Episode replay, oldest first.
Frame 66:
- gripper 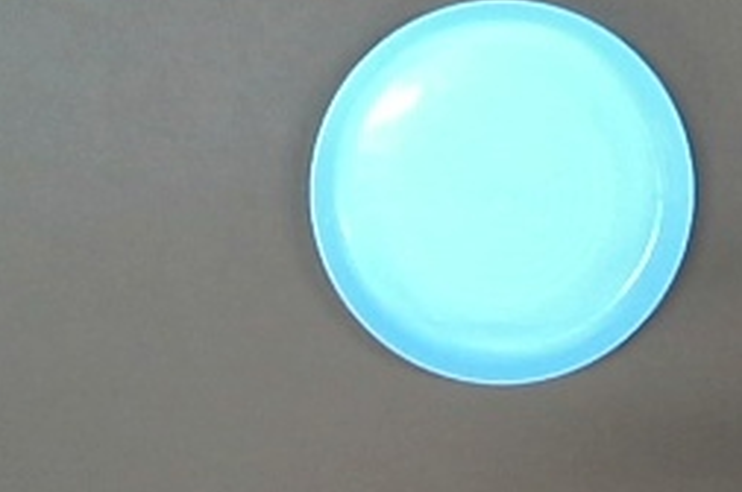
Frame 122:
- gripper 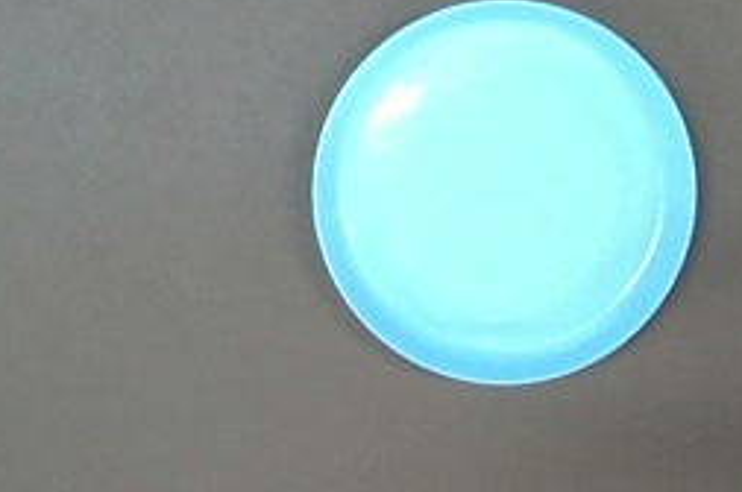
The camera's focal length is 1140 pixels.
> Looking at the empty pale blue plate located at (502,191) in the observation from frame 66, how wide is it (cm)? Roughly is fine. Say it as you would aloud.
Nineteen centimetres.
